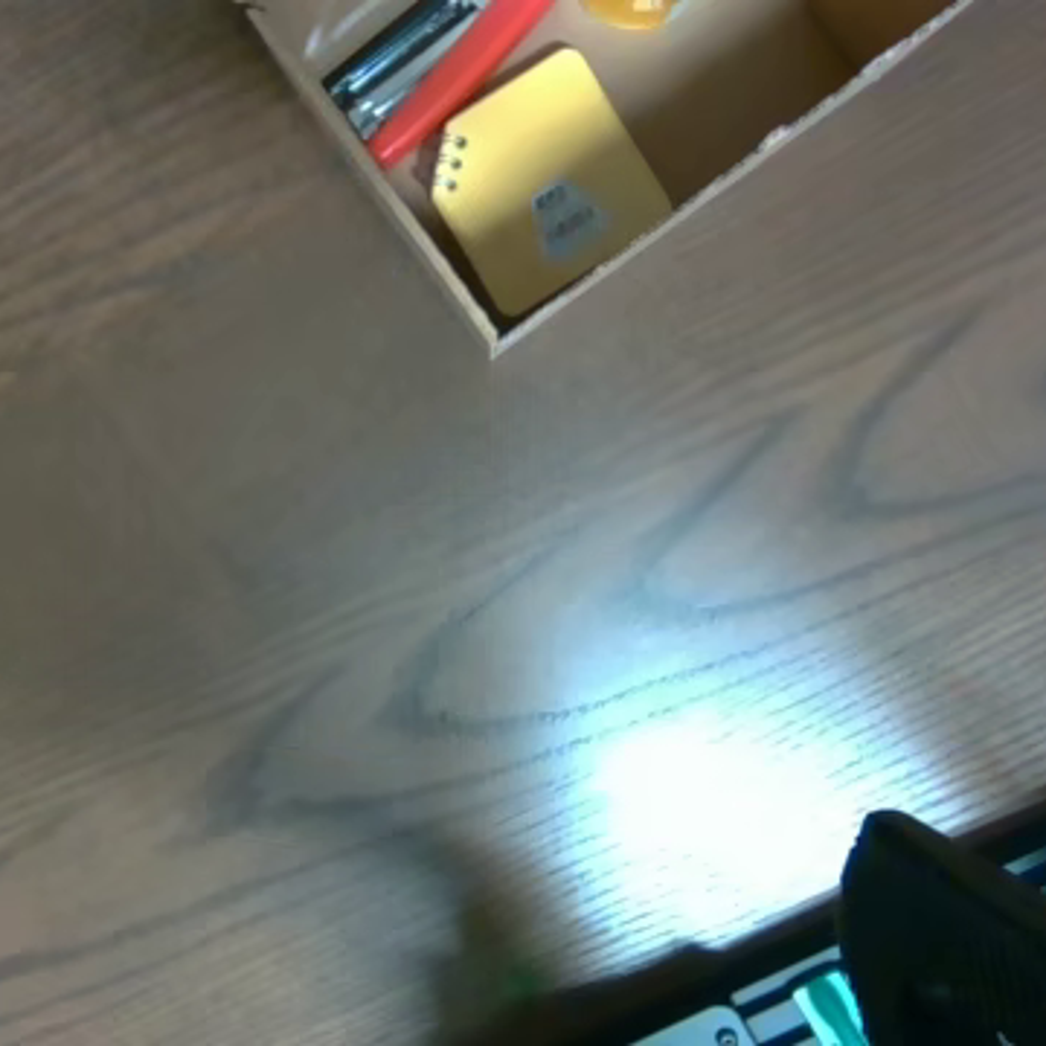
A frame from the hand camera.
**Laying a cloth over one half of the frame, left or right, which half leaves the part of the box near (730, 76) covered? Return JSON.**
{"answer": "right"}

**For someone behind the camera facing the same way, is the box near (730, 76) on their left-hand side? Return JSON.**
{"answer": "no"}

